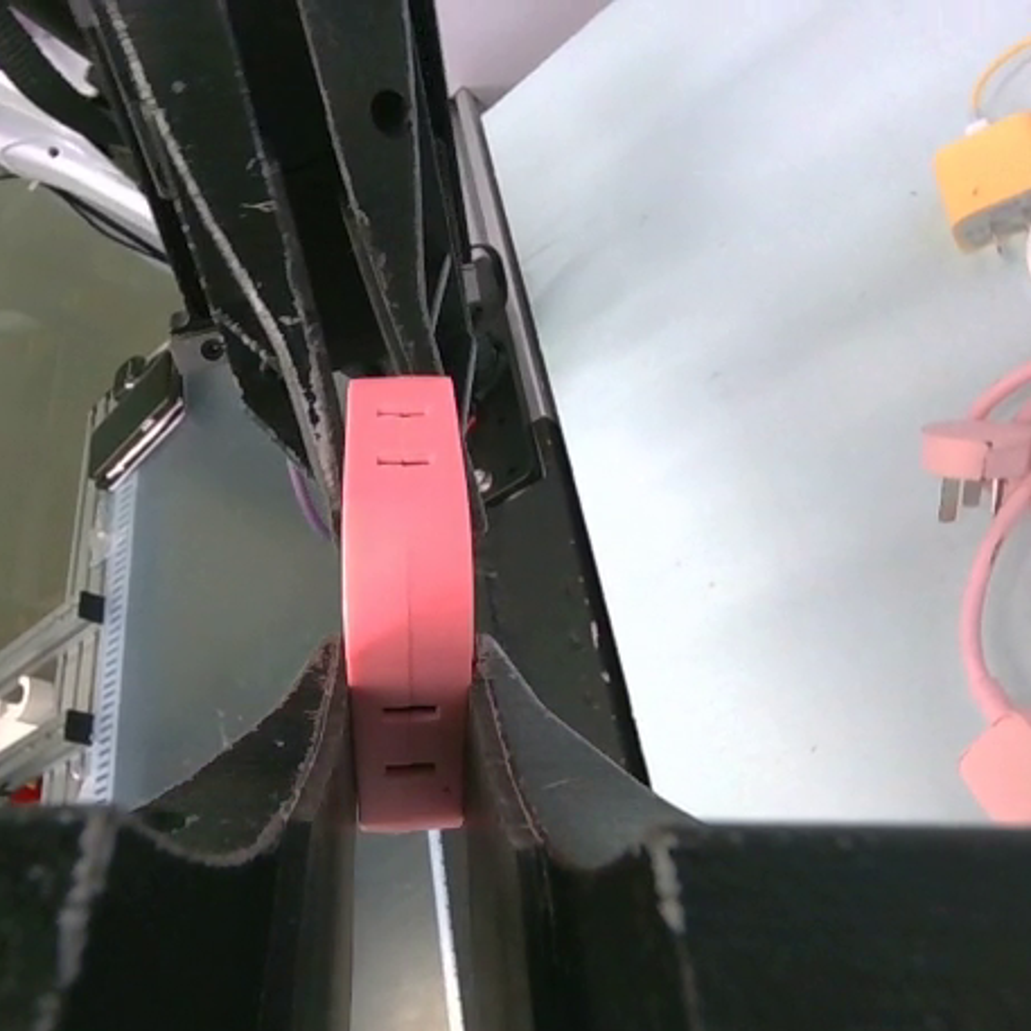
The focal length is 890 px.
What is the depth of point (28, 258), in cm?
176.5
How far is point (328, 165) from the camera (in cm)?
17.7
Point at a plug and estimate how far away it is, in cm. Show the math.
Location: (996, 174)
Opposite edges: (979, 121), (1015, 230)
Apparent size = sqrt((1015 - 979)**2 + (230 - 121)**2) = 115 px
Actual size ~ 5.3 cm
Depth = focal length * actual size / apparent size = 890 * 5.3 / 115 = 41.0 cm
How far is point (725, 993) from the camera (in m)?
0.030
